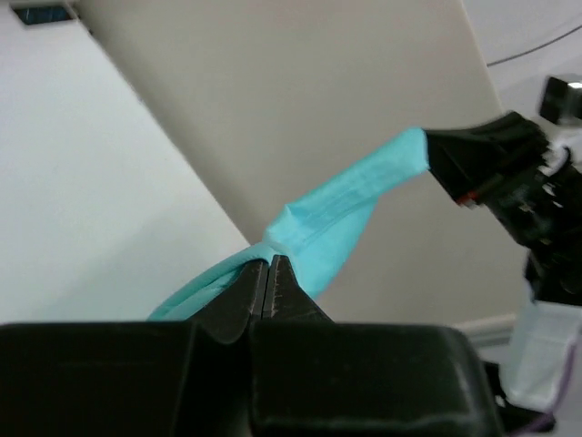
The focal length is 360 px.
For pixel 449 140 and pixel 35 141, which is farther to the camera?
pixel 35 141

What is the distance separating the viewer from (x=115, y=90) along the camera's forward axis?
2.156 feet

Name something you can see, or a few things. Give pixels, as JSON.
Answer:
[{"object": "teal t-shirt", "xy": [336, 223]}]

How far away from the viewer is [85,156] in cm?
55.9

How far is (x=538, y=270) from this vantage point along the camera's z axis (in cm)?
40.3

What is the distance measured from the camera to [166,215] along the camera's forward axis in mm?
655

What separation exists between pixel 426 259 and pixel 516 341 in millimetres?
303

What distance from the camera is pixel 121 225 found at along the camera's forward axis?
0.568m

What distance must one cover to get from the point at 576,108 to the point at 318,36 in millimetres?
383

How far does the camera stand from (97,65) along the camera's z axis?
0.643m

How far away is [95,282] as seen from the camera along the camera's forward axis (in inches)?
19.71

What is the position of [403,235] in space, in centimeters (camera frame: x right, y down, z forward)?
(24.6, 2.8, 73.7)

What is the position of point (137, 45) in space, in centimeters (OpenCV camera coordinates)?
(-28.7, -34.5, 69.5)

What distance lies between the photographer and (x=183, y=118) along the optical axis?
2.440 ft

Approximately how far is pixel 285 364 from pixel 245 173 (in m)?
0.750

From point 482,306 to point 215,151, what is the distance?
66.9 cm

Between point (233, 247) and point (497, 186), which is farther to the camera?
point (233, 247)

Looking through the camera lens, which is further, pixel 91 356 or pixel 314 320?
pixel 314 320
